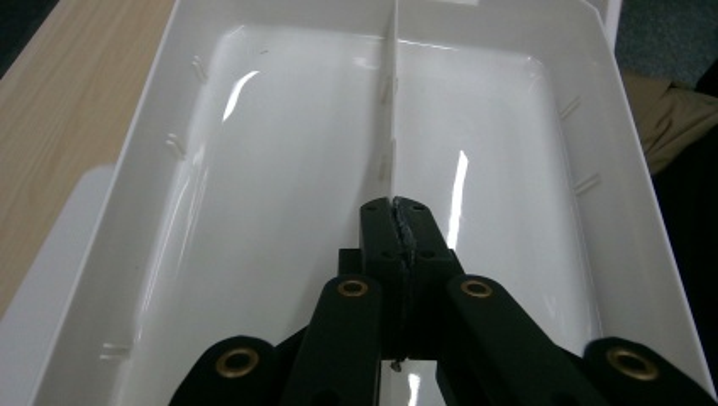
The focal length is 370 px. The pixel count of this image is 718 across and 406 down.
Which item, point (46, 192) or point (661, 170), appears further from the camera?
point (661, 170)

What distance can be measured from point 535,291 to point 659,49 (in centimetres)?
129.5

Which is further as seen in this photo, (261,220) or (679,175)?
(679,175)

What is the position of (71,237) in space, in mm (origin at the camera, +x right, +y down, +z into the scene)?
(-240, 29, 305)

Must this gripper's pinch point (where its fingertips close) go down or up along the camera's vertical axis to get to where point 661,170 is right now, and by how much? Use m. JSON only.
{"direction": "up", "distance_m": 0.045}

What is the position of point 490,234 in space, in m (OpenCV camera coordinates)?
(0.068, 0.016, 0.192)

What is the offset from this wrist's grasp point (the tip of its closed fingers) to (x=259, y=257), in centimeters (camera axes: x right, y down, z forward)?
(-6.0, 2.1, 7.4)

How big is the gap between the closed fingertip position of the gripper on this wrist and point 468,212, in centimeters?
9.6

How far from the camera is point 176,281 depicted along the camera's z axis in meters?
0.18

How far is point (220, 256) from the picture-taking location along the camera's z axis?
0.616 ft

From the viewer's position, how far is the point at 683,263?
0.33 meters

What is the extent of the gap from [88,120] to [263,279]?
1.064 ft

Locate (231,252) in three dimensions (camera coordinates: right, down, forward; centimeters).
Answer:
(-6.6, 2.5, 18.8)

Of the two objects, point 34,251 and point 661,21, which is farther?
point 661,21

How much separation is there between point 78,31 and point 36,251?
0.25 meters

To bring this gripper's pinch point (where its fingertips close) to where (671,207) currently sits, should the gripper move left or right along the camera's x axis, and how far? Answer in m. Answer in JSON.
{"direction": "right", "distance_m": 0.301}

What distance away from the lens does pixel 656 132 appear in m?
0.41

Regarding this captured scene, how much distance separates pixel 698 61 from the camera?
1052 mm

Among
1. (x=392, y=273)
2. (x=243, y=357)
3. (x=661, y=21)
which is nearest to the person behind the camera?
(x=243, y=357)

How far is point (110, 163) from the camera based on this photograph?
0.36 metres

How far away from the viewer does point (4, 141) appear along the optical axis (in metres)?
0.37

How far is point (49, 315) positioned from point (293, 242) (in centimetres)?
24.3

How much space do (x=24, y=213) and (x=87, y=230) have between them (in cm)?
10.1

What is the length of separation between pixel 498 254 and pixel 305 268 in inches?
3.89

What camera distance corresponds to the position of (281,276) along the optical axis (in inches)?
7.29

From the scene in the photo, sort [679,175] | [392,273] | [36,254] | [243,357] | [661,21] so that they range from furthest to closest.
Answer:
[661,21], [679,175], [36,254], [392,273], [243,357]

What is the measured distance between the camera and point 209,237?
19.1 cm
